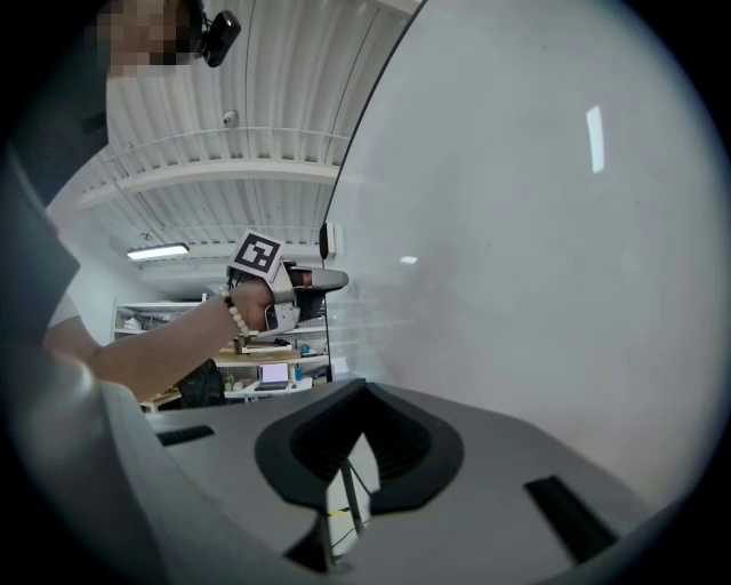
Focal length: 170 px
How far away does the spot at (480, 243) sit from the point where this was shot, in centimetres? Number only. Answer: 10.4
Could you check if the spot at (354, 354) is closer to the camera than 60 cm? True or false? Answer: True
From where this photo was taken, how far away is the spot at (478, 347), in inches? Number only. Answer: 4.1
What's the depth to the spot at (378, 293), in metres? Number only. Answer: 0.244
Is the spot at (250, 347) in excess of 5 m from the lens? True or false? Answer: False
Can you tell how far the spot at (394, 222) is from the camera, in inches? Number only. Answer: 8.0
